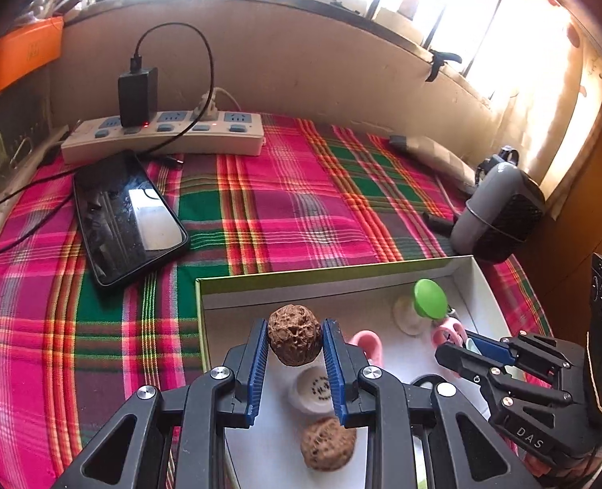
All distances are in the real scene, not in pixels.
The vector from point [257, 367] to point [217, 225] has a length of 0.13 meters.
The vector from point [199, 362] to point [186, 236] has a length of 0.09 meters.
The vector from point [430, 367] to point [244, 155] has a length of 0.27 meters.
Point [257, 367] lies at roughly 0.08 meters from the camera.
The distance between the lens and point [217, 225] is 0.18 meters.
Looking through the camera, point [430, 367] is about 0.15 meters away.
